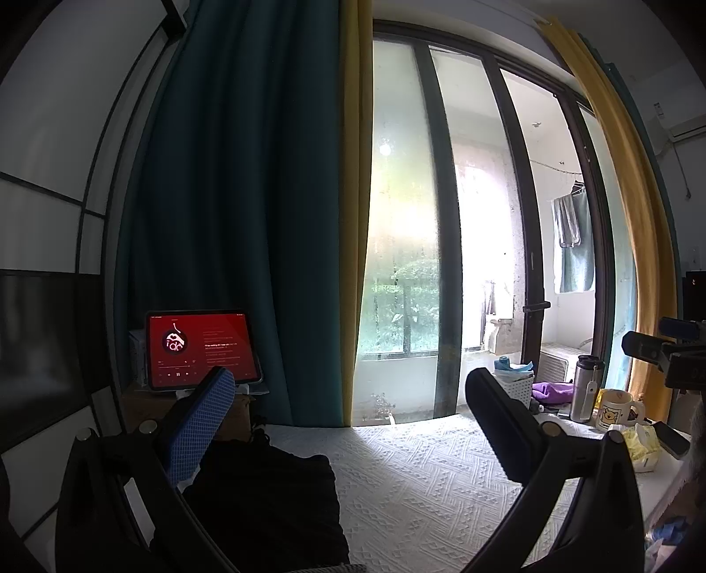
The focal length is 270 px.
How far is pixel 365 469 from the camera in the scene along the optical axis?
0.441 meters

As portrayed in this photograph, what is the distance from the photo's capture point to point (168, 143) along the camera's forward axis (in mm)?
470

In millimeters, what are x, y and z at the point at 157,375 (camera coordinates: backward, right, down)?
(-408, -376, 163)

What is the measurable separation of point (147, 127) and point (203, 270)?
406mm

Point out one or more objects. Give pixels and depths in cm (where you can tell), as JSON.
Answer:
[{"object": "mug", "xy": [618, 410]}, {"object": "tablet", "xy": [201, 351], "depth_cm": 48.5}, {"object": "white textured tablecloth", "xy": [424, 481], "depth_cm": 39.0}]

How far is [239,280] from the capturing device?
54.6 cm

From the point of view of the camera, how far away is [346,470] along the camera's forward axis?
438 mm

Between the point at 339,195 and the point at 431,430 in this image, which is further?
the point at 431,430

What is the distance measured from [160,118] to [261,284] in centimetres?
52.2

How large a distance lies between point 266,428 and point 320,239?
1.531 ft

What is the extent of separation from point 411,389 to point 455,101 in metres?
0.975

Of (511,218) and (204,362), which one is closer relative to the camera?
(204,362)

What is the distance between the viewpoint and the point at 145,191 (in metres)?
0.478

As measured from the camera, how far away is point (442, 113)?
2.345ft

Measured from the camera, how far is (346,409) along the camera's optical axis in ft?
2.032

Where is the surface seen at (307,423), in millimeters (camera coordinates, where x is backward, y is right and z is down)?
(-618, -111, 333)

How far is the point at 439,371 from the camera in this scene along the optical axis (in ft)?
2.439

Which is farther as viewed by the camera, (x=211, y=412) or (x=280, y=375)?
(x=280, y=375)
